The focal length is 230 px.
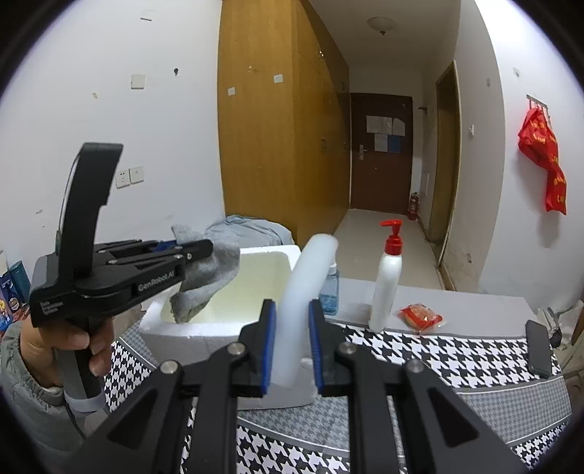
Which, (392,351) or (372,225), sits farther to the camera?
(372,225)

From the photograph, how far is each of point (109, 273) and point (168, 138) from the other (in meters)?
1.293

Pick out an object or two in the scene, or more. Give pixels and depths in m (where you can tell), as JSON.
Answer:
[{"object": "table", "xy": [475, 368]}, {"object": "sock", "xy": [206, 281], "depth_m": 0.218}, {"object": "box", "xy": [207, 345], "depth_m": 0.175}, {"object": "foam tube", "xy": [299, 303], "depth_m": 0.122}]

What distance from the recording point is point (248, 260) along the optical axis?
1.060 ft

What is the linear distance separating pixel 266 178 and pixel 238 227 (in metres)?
0.393

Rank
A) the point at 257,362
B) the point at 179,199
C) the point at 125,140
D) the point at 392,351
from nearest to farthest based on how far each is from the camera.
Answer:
the point at 257,362 < the point at 392,351 < the point at 125,140 < the point at 179,199

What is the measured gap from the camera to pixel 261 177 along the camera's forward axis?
4.772ft

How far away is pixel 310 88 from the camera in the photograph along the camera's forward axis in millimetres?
1375

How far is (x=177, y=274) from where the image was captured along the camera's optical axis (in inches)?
5.92

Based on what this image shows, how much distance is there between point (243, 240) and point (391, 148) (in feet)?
10.094

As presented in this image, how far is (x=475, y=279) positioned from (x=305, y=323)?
5.038 ft

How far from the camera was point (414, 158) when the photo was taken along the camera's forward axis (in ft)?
10.029

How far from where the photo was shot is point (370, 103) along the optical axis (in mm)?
2955

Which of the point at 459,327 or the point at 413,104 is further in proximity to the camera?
the point at 413,104

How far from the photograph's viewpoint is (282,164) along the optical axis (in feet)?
4.474

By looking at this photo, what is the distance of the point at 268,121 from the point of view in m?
1.265

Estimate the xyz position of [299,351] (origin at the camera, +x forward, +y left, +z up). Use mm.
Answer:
(112, -4, -56)

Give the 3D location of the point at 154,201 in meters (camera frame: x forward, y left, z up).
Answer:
(1.054, 0.771, 0.261)
